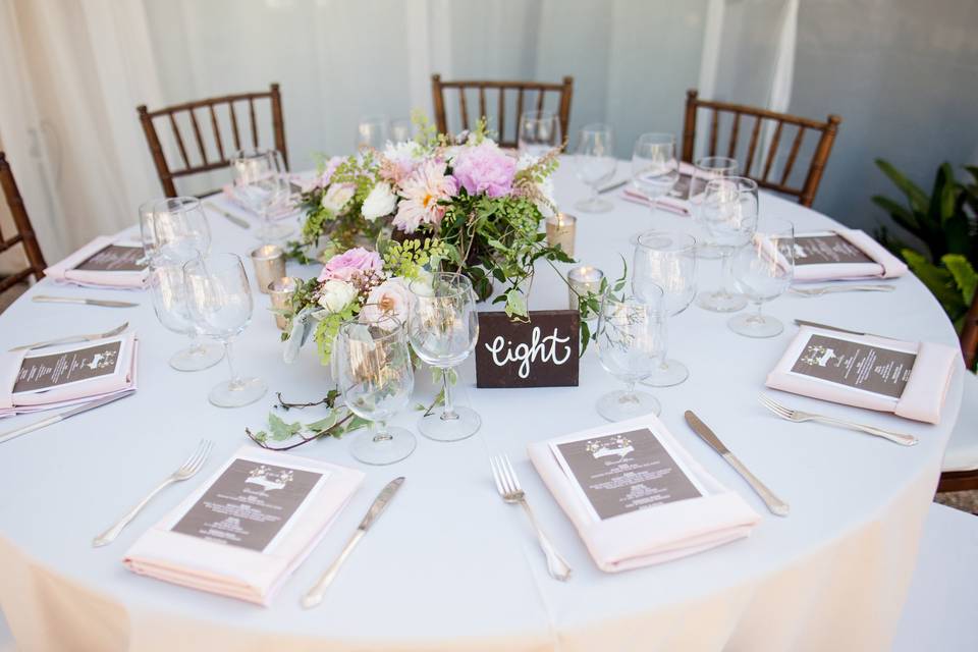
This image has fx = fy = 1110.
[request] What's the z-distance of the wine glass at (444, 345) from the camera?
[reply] 126.3 cm
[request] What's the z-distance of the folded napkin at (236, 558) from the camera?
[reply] 108.2 cm
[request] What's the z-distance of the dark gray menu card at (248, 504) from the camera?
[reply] 116.4 cm
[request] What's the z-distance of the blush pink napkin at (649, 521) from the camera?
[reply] 111.1 cm
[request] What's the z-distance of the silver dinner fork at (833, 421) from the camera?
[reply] 128.6 cm
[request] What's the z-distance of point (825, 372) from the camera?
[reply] 137.0 cm
